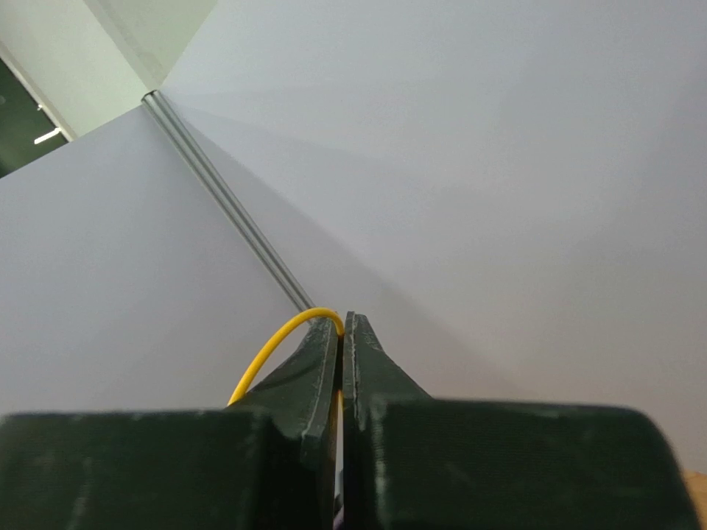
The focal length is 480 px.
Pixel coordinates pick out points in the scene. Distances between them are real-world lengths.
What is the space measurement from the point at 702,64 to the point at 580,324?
0.36 m

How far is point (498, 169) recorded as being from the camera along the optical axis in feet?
1.95

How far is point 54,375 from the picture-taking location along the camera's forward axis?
32.99 inches

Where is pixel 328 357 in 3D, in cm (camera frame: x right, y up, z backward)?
(-0.5, -1.9, -10.0)

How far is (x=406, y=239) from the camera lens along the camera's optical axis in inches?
30.88

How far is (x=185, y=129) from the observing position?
1.00m

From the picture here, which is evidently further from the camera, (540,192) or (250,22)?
(250,22)

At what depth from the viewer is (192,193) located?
102.1 centimetres

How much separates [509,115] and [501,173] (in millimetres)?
77

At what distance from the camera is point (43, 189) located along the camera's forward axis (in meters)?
0.86

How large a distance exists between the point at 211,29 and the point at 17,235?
50.2cm

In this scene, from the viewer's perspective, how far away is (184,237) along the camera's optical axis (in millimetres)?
1002

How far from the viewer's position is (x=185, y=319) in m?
0.98

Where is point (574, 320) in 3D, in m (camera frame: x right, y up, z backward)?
(0.306, -0.077, -0.665)

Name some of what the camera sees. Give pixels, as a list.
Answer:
- yellow cable [273,341]

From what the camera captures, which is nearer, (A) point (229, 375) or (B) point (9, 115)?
(A) point (229, 375)

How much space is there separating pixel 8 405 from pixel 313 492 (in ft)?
3.16

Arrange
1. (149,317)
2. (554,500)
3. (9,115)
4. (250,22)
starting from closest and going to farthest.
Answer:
1. (554,500)
2. (250,22)
3. (149,317)
4. (9,115)
